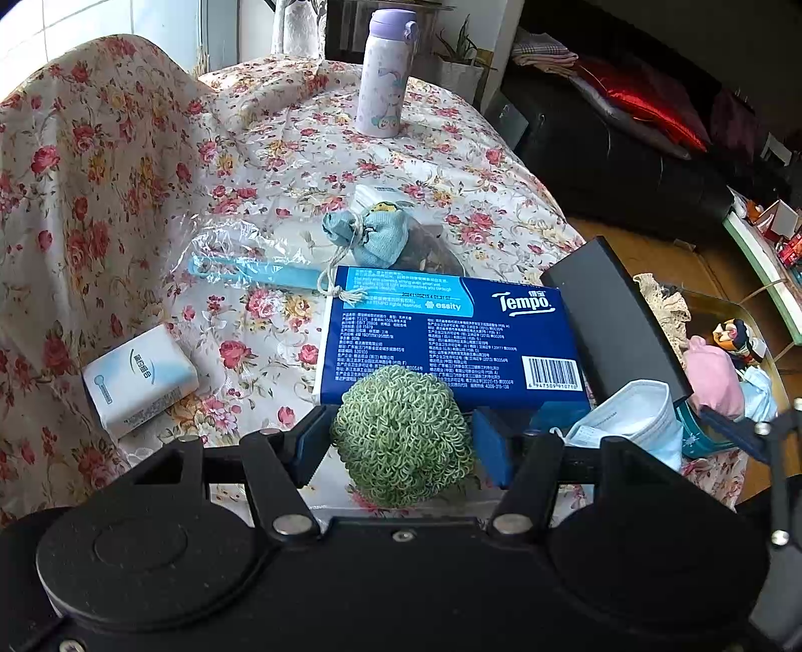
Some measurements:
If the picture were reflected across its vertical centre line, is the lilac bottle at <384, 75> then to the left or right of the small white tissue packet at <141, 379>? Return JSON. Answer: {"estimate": "left"}
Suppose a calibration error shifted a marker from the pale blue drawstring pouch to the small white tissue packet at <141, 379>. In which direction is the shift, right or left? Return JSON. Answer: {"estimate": "left"}
